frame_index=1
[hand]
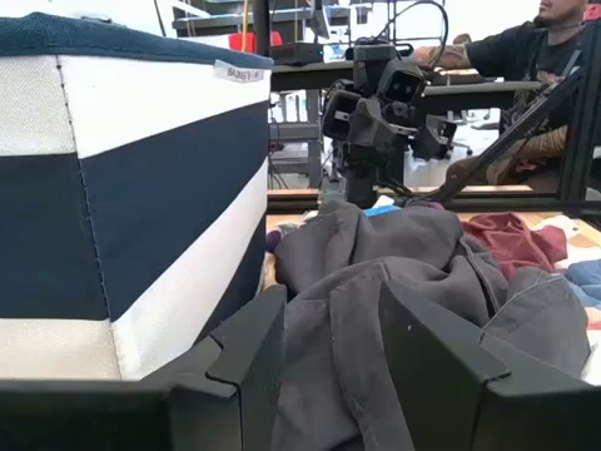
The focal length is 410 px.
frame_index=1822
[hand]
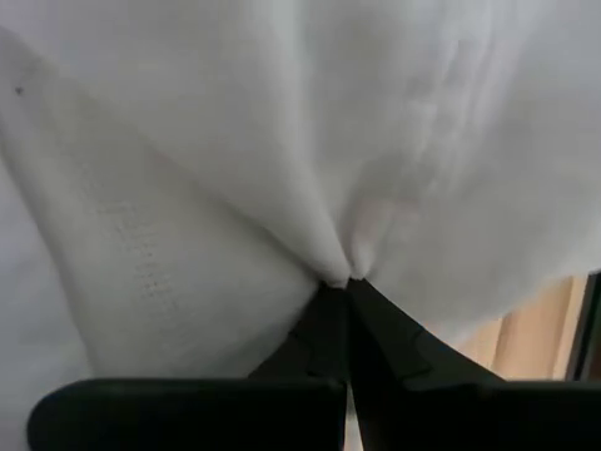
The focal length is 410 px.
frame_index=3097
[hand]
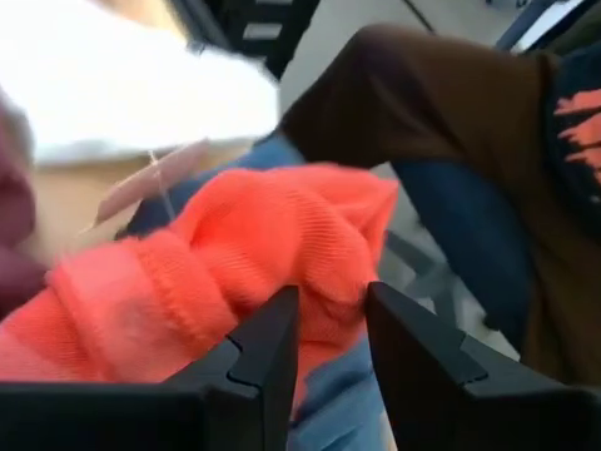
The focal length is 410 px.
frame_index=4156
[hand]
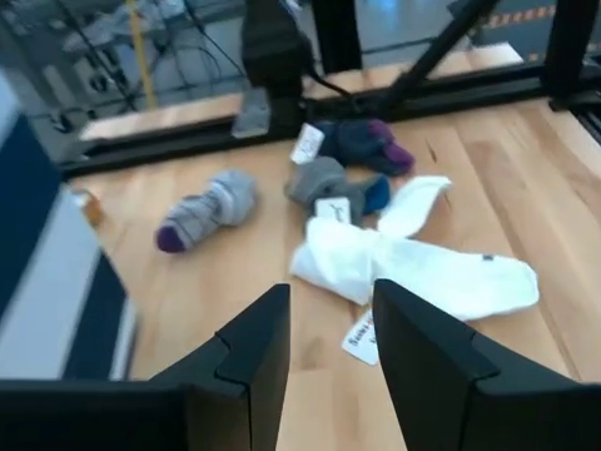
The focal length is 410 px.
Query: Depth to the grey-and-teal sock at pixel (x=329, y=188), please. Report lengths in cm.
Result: 44.0 cm
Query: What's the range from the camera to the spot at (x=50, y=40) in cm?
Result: 226.4 cm
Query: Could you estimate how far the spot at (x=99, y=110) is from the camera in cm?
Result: 272.1 cm
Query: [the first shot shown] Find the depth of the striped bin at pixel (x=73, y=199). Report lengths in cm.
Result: 13.4 cm
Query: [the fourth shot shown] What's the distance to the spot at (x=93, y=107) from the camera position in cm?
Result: 267.4 cm
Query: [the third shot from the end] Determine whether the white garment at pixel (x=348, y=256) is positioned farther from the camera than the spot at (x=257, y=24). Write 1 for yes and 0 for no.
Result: 1
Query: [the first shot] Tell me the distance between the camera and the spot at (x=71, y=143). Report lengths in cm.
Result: 12.6 cm
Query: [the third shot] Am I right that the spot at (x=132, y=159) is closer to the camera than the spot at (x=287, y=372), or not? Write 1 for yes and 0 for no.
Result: 0
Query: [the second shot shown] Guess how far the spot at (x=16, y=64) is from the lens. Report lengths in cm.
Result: 7.2 cm
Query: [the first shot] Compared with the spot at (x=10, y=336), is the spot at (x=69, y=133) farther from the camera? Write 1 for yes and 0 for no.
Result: 0
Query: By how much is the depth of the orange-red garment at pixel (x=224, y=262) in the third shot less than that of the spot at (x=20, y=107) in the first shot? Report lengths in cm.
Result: 3.3 cm
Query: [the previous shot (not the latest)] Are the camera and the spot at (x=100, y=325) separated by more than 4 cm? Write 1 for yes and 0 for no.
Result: 1
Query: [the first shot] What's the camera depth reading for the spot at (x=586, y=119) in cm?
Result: 65.4 cm
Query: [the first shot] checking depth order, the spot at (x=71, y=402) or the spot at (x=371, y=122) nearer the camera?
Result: the spot at (x=71, y=402)
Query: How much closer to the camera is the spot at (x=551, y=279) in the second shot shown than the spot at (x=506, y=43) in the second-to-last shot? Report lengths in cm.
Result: 52.3 cm
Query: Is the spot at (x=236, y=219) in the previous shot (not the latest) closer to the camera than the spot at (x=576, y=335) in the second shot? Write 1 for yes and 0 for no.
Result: 1
